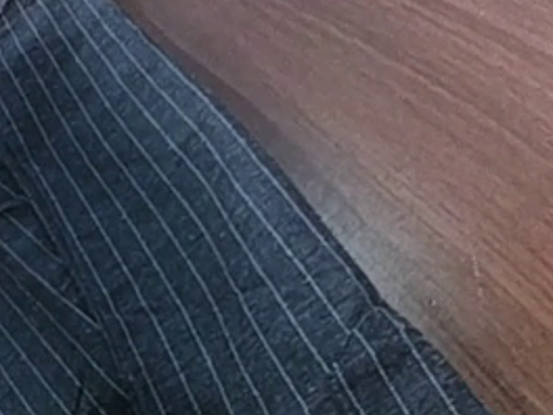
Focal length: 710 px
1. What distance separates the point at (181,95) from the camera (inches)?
Approx. 12.2 in.
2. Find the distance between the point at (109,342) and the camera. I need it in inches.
Approx. 10.1 in.
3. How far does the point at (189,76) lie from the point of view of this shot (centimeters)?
Approx. 31.7 cm.
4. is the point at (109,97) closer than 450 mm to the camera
Yes.
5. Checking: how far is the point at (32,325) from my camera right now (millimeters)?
Approx. 286 mm.
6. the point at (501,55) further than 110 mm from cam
Yes.
